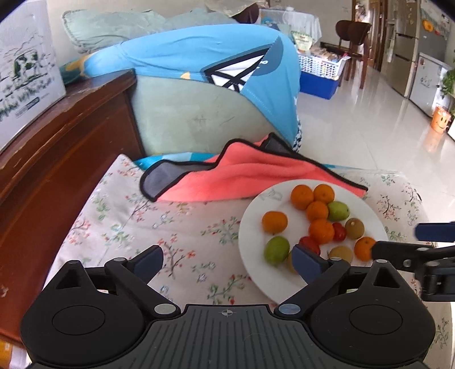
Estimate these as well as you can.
When the plate near x=256, y=216 and the green fruit near x=276, y=250 are compared by camera distance, the farther is the plate.
Edge to edge, the green fruit near x=276, y=250 spans 2.8 centimeters.
A straight line from the plate near x=256, y=216 to the cloth near x=142, y=216 would be 16.7 centimeters long.
